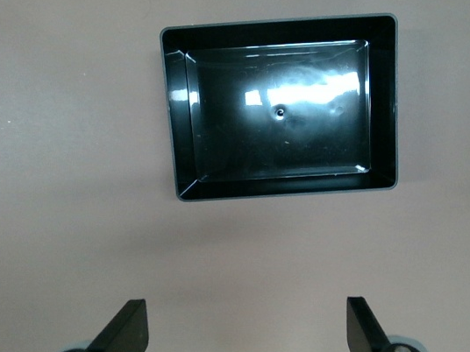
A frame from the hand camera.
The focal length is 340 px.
What planar move lines the claw up with the shallow glossy black plastic box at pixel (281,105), no forward motion, in cm? 3.5 cm right and 13.7 cm up
gripper pushed 60 cm where it points... still short of the shallow glossy black plastic box? no
